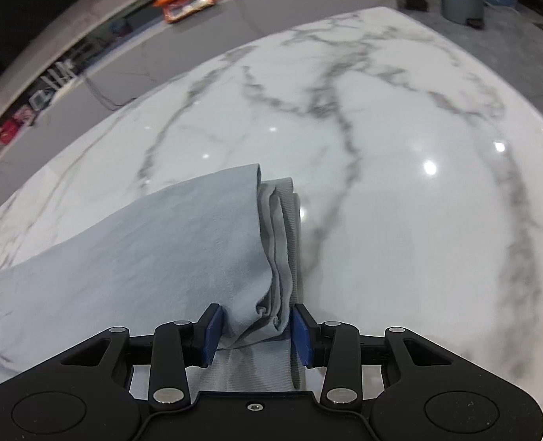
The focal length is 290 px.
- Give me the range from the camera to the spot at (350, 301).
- 17.0 cm.
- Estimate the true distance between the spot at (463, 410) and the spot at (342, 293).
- 13.1 cm.
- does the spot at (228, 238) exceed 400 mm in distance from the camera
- No.
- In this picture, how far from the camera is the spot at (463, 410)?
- 4.3 cm.
